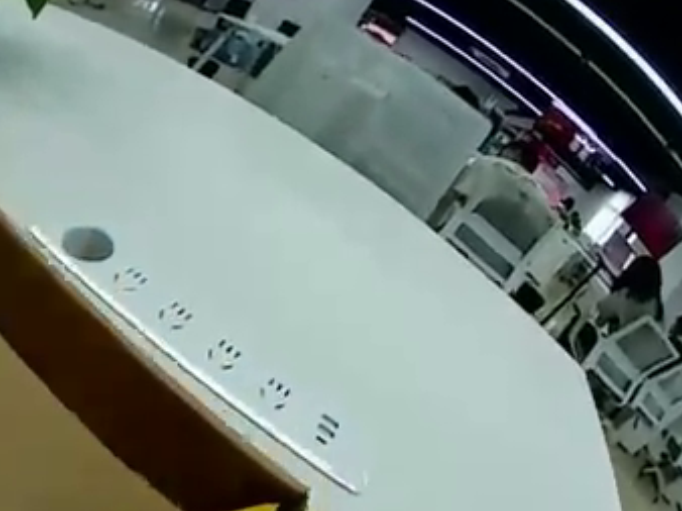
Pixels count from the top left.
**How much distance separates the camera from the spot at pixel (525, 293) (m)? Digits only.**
3.097

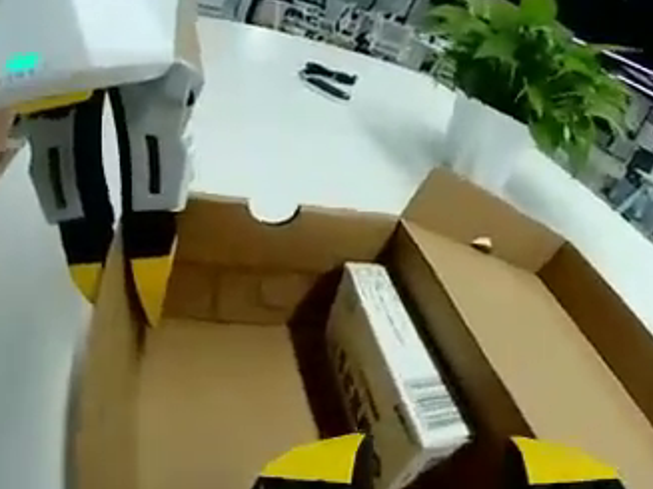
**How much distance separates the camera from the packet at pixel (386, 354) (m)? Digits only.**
0.189

